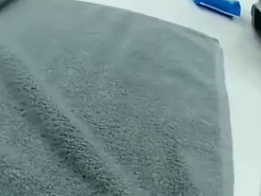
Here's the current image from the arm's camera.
Which has the lower depth value, the surface at (259, 44) or the surface at (13, 125)? Reply in plain English.
Answer:
Of the surface at (259, 44) and the surface at (13, 125), nearest the camera position is the surface at (13, 125).
Estimate the distance between the camera and the surface at (110, 106). Reply in plain English.
Answer:
The surface at (110, 106) has a depth from the camera of 16.1 cm.
What's the camera-distance offset of the surface at (24, 11) beyond the surface at (38, 118)? Reply in plain English.
Answer:
How much farther the surface at (24, 11) is than the surface at (38, 118) from the camera: 11.8 cm.
